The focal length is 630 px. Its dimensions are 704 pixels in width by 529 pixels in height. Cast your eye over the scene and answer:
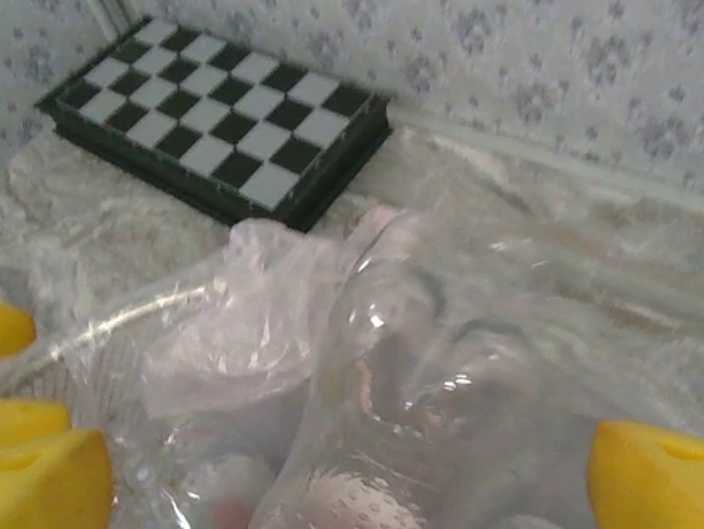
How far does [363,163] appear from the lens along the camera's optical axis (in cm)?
59.9

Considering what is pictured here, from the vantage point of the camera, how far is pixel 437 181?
582 mm

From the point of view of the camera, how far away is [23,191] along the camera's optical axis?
662mm

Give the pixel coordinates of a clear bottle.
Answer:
(382, 445)

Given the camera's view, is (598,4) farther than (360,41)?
No

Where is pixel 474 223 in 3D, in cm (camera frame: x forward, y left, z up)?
(55.1, -10.7, 3.6)

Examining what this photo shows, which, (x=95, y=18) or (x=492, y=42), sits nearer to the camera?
(x=492, y=42)

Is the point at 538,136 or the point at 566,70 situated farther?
the point at 538,136

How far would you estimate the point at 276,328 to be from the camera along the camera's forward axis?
211 mm

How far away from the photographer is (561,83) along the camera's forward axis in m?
0.540

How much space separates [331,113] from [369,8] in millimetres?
107

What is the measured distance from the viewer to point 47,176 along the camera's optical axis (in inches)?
26.34

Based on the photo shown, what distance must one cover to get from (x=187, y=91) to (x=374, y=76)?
198 mm

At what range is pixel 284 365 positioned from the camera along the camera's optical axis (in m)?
0.214

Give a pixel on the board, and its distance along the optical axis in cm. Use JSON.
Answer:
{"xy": [221, 121], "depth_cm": 61.3}

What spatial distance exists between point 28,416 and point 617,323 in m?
0.418

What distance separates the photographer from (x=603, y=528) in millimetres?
93

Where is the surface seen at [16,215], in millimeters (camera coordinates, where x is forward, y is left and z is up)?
(643, 348, 51)

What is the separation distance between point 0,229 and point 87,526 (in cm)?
63.8
